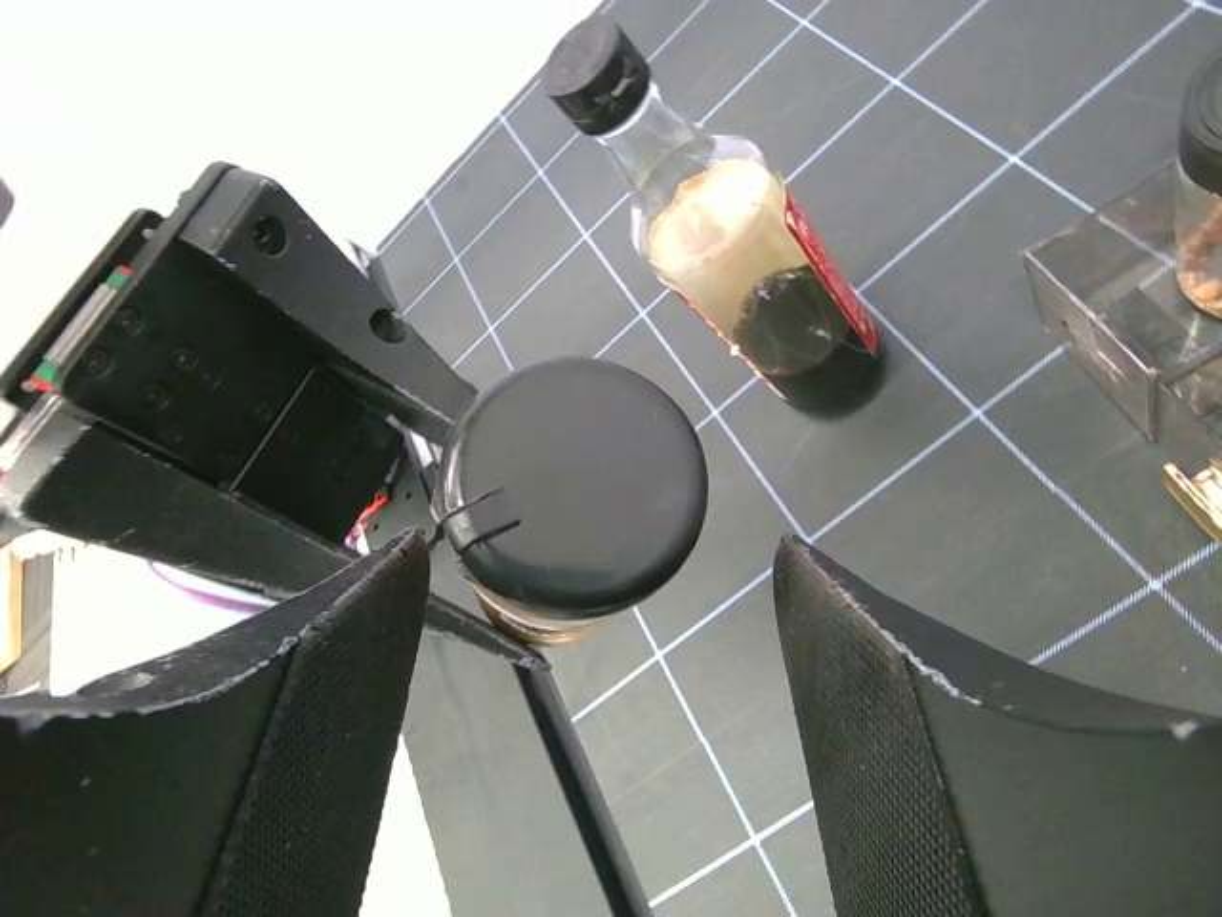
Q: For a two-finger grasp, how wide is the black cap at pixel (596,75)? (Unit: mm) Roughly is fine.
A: Something like 30 mm.
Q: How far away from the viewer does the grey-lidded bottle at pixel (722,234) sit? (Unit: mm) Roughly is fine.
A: The camera is 289 mm from the grey-lidded bottle at pixel (722,234).
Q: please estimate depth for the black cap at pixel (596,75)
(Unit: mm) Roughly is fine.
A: Approximately 230 mm.
